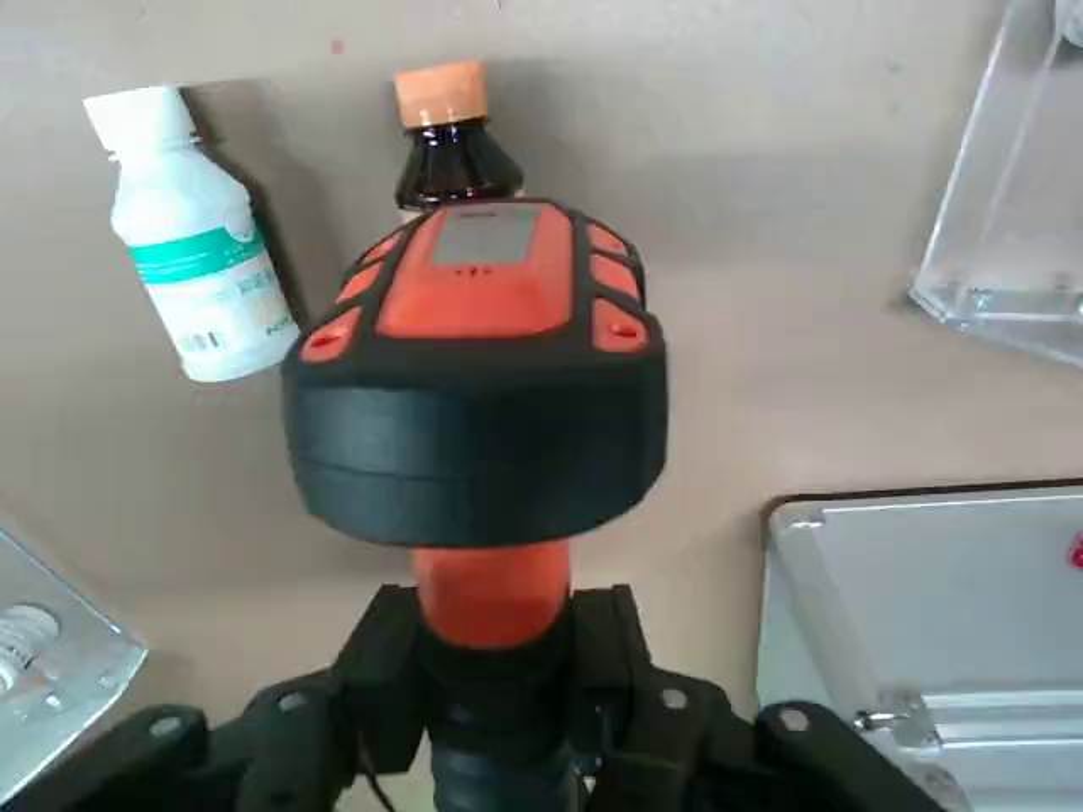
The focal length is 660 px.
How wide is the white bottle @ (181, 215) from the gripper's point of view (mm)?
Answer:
44
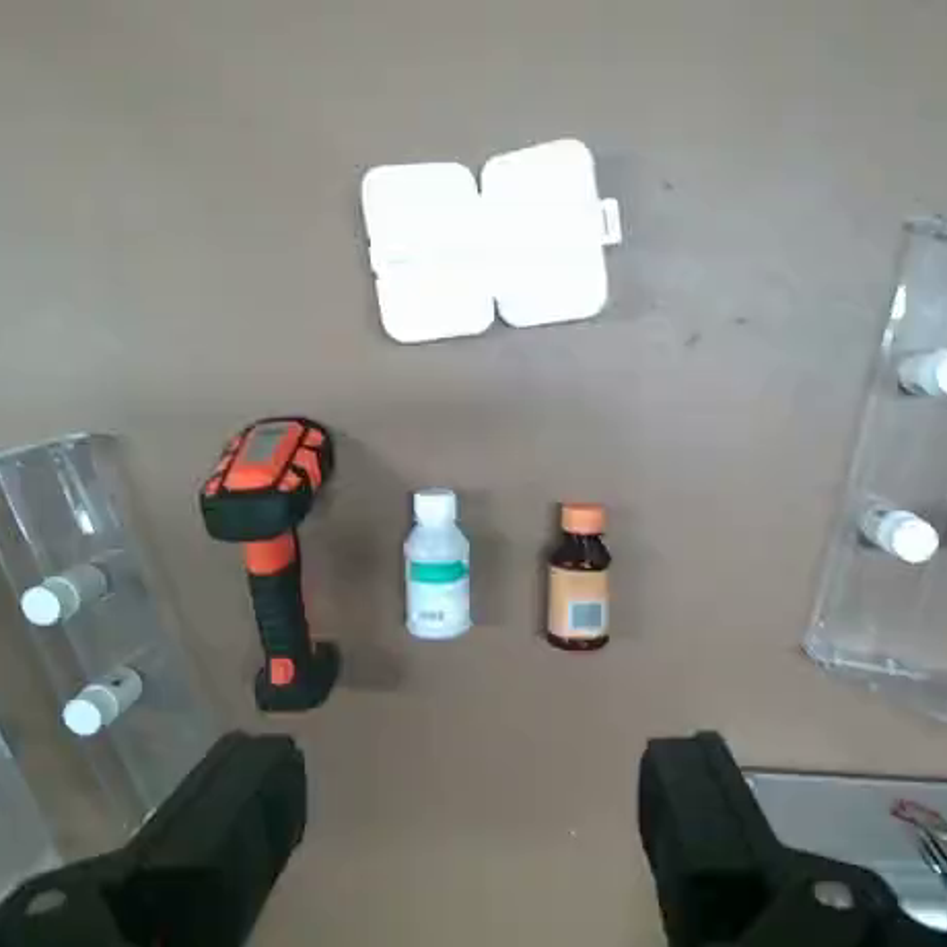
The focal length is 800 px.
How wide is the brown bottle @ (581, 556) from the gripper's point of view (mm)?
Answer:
40
